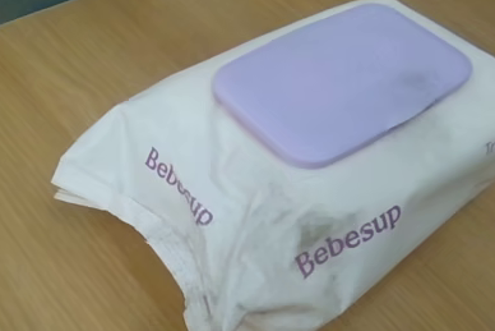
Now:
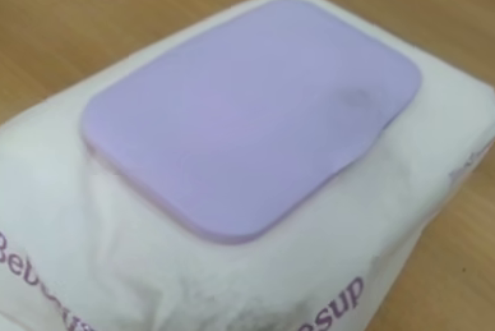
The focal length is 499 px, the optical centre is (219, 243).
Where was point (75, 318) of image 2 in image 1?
[199, 204]
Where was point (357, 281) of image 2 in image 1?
[396, 209]
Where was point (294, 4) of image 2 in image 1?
[377, 9]
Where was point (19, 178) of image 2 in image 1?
[169, 116]
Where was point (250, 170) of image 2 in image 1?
[325, 121]
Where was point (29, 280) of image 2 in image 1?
[170, 181]
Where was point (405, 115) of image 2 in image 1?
[454, 97]
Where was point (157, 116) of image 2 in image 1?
[265, 82]
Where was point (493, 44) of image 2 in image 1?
out of view
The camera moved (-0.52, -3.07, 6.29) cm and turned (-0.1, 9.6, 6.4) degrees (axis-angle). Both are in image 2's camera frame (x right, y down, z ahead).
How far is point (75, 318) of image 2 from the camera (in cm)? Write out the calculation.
Same point in image 1: (199, 204)
Lens distortion: small
With the camera's turn undone = (199, 204) rotated by (0.1, -9.6, -6.4) degrees = (110, 210)
Disparity in y = 210 − 318 = -108 px
Pixels from centre = 210 − 243 = -33 px
Depth = (focal length × move down − pixels from centre × move ahead) / disparity = (499 × (-3.07) − (-33) × 6.29) / (-108) = (-1531.93 − (-207.57)) / (-108) = -1324.36 / (-108) = 12.3 cm
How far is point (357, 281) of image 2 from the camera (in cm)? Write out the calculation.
Same point in image 1: (396, 209)
Lens distortion: small
With the camera's turn undone = (396, 209) rotated by (0.1, -9.6, -6.4) degrees = (302, 195)
Disparity in y = 195 − 281 = -86 px
Pixels from centre = 195 − 243 = -48 px
Depth = (focal length × move down − pixels from centre × move ahead) / disparity = (499 × (-3.07) − (-48) × 6.29) / (-86) = (-1531.93 − (-301.92)) / (-86) = -1230.01 / (-86) = 14.3 cm
